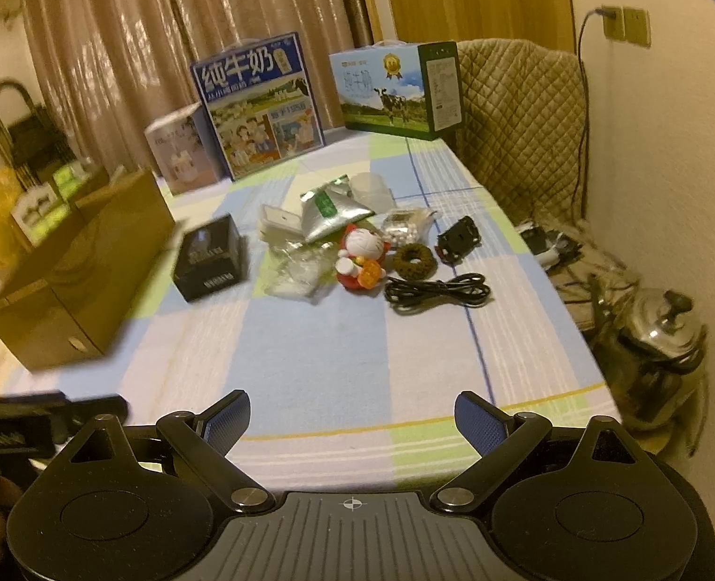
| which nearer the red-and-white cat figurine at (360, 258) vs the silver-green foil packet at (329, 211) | The red-and-white cat figurine |
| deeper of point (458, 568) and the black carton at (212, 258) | The black carton at (212, 258) |
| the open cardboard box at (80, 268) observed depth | 339 millimetres |
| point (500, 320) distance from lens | 292 millimetres |
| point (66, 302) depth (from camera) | 306 millimetres |
